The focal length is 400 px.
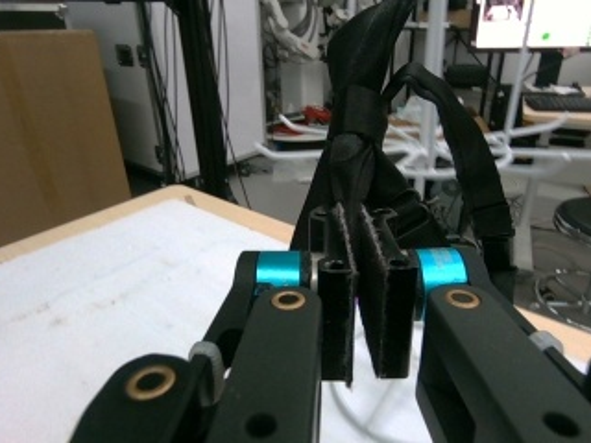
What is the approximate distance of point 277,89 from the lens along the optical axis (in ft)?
10.455

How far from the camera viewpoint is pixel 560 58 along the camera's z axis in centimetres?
143.8

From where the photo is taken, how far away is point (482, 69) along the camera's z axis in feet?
8.492

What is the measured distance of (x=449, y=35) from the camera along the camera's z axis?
2896mm

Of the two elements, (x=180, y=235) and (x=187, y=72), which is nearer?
(x=180, y=235)

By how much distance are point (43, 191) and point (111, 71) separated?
0.889 metres

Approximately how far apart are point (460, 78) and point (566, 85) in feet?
4.354

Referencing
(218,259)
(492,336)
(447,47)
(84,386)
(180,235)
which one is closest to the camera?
(492,336)

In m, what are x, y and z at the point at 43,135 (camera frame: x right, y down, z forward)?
(-1.060, -0.362, 1.712)

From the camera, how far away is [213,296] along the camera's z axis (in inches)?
17.85

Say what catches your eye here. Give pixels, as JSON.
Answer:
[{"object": "strap", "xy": [361, 111]}]

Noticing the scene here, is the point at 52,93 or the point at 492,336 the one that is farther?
the point at 52,93

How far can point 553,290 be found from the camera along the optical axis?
1366 mm

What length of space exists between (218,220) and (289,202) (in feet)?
5.400

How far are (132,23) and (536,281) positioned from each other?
2196mm

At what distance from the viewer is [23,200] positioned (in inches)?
67.50

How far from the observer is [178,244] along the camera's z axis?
56.2cm

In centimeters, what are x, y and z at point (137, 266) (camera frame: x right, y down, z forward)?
(-20.0, 5.7, 51.5)
